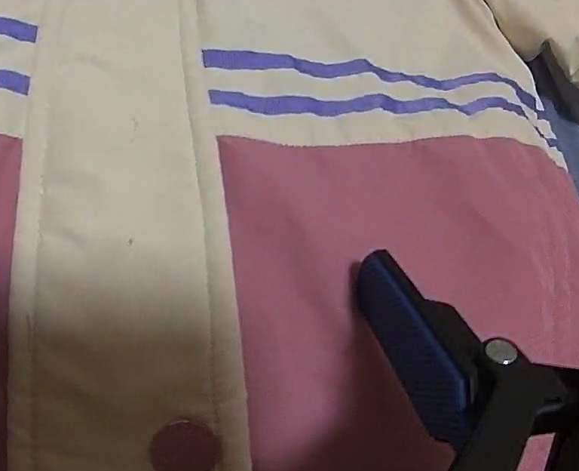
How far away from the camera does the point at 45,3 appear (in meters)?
0.13

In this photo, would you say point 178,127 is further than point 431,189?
No

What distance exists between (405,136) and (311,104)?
4.1 centimetres

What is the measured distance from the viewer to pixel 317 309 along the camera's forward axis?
0.13 m

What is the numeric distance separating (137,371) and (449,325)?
7.1cm

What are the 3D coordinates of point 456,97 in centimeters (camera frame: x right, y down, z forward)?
(8.1, -5.9, 20.4)

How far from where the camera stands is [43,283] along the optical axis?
0.10m

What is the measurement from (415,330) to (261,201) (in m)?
0.06

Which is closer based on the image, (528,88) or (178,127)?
(178,127)

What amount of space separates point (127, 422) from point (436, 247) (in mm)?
114

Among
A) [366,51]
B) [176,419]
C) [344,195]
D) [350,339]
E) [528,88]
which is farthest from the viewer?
[528,88]

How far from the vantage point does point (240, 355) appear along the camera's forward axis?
115mm

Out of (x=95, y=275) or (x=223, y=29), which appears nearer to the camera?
(x=95, y=275)

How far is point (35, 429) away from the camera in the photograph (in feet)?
0.29

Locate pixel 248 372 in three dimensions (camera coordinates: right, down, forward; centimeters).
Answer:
(-0.9, 3.5, 11.4)

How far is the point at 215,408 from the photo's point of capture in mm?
107

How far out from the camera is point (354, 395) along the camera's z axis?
4.94 inches

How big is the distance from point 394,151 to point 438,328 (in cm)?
8.9

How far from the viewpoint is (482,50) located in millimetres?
241

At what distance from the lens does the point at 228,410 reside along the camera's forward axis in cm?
10.8

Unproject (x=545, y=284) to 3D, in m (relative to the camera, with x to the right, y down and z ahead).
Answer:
(0.114, 0.028, 0.184)

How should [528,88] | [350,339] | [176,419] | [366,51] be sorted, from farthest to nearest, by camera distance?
[528,88] > [366,51] > [350,339] > [176,419]

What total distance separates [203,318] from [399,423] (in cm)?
6.7
